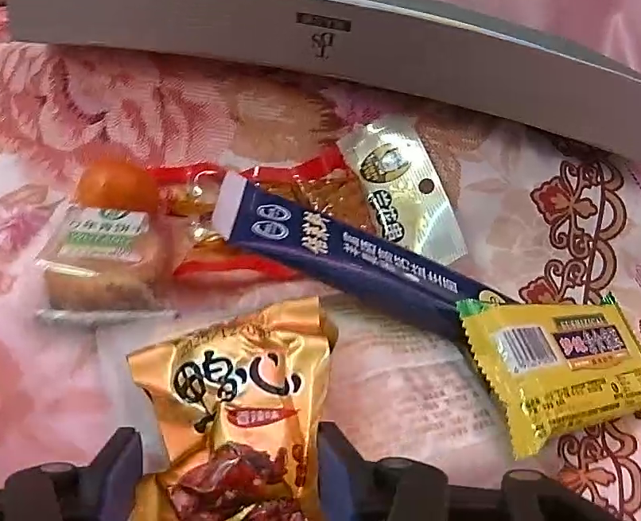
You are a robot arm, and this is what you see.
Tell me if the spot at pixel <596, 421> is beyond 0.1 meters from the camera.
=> yes
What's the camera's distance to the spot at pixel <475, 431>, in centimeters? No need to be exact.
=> Depth: 17 centimeters.
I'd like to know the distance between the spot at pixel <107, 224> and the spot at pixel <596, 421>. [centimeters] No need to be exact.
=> It comes to 20 centimeters.
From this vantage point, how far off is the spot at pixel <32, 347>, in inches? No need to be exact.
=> I'd estimate 8 inches.
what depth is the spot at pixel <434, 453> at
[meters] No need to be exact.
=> I'd say 0.16 meters.
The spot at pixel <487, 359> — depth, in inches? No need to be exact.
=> About 7 inches.
